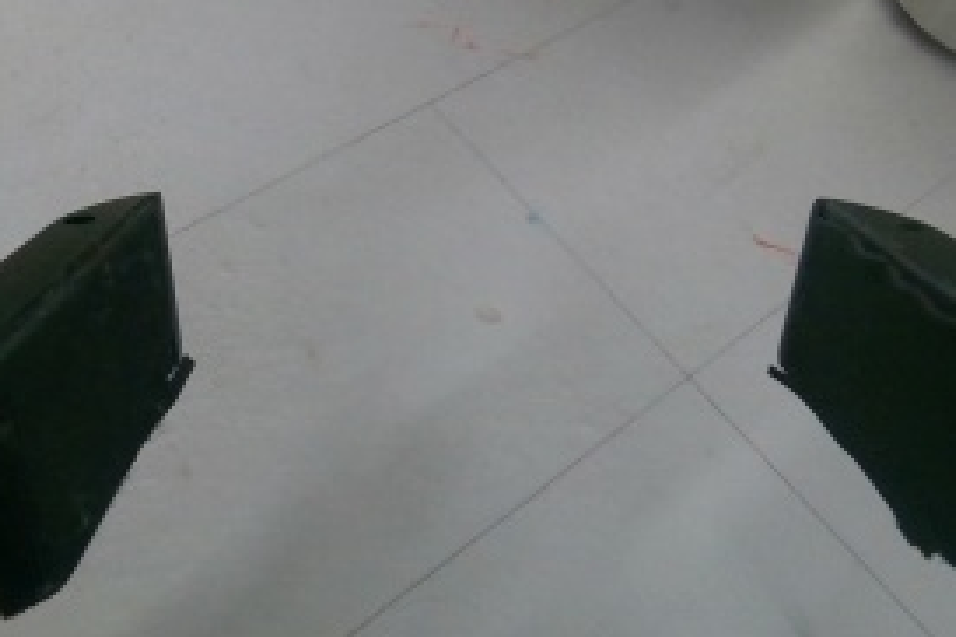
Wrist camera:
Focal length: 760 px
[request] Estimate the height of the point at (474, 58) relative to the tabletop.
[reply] 0 mm.
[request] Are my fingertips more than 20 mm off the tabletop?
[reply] Yes.
